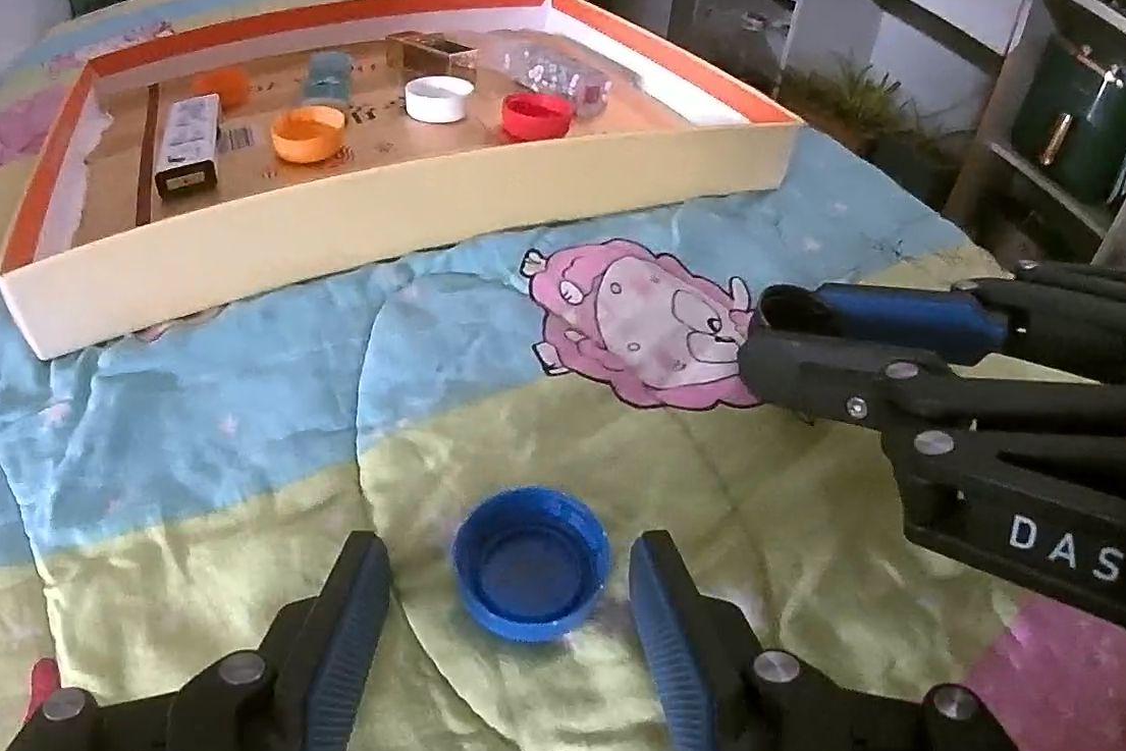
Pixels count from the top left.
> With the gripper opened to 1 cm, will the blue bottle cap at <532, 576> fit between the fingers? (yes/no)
No
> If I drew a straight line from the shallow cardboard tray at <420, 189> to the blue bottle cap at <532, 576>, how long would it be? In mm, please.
114 mm
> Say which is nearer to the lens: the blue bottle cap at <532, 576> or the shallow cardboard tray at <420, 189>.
The blue bottle cap
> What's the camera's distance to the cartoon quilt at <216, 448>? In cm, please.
13.9 cm
